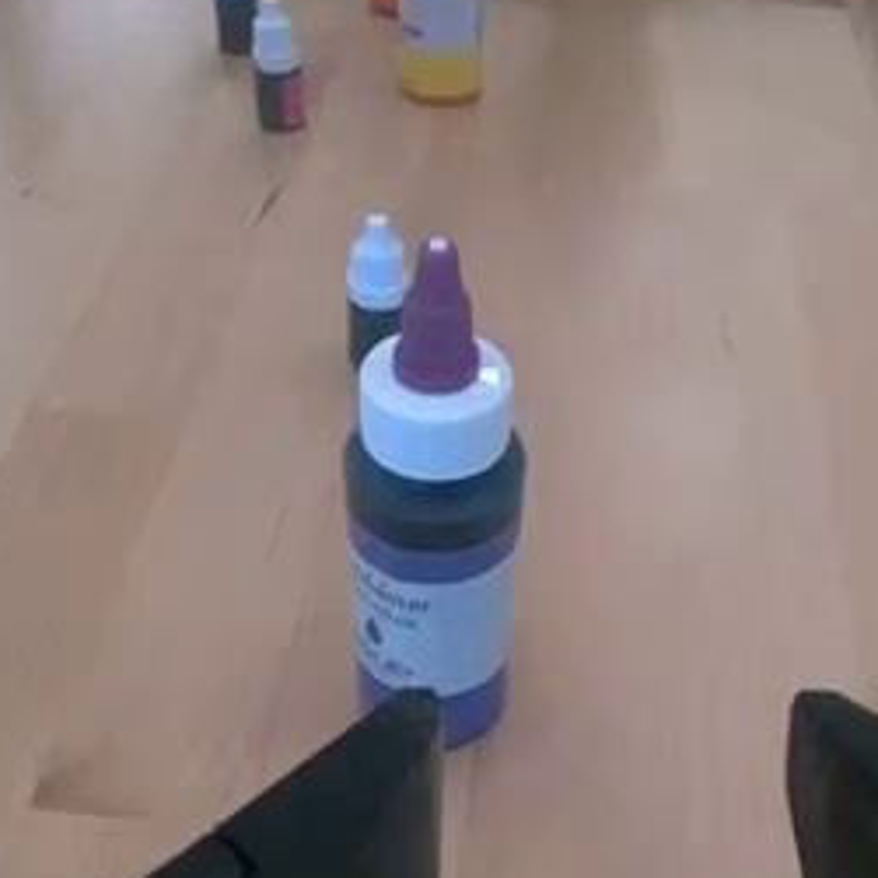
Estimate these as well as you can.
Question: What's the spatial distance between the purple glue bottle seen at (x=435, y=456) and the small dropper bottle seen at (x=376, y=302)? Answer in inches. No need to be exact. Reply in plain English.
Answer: Around 6 in.

